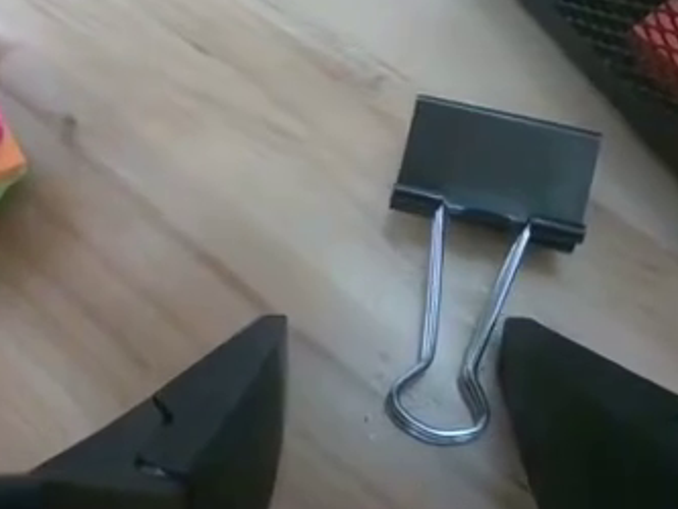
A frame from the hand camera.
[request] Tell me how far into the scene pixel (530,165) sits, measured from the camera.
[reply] about 117 mm
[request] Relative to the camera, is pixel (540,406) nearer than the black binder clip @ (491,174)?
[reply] yes
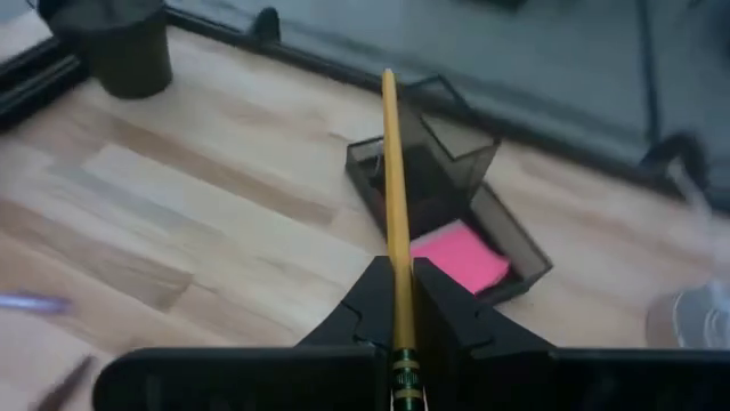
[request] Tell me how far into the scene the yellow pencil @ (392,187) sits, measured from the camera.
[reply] about 133 mm
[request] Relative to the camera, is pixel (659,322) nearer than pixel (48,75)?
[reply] yes
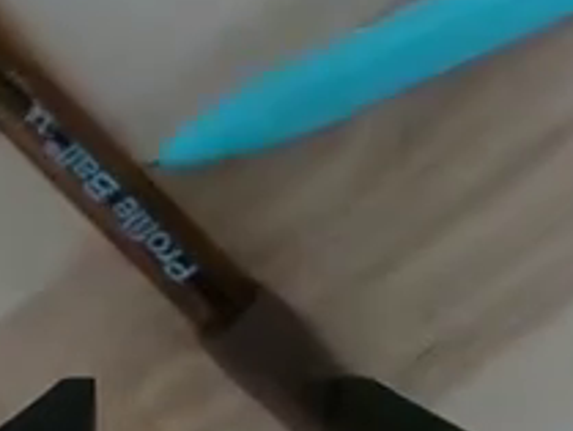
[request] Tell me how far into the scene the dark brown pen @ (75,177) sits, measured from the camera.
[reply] about 110 mm
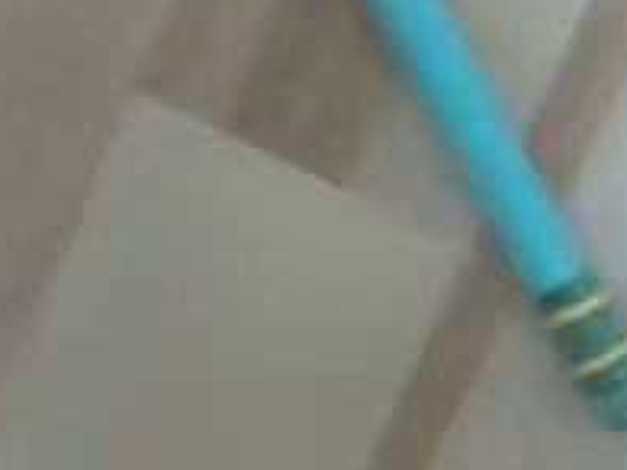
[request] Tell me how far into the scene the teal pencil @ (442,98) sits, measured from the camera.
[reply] about 125 mm
